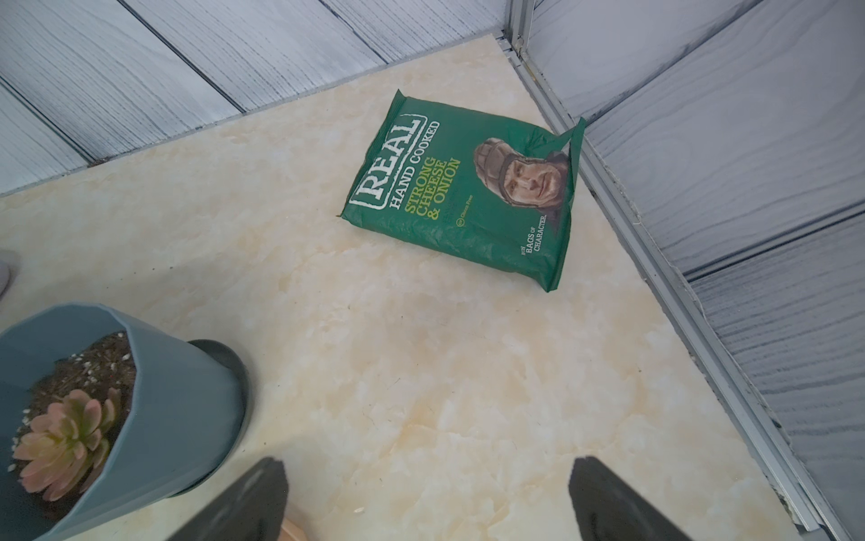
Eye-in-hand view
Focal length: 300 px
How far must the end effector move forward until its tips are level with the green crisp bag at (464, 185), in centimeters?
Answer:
About 27.2 cm along the axis.
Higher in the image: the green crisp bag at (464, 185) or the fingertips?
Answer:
The green crisp bag at (464, 185) is higher in the image.
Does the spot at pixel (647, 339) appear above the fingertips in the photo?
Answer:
Yes.
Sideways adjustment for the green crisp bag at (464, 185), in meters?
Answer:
0.036 m right or so.
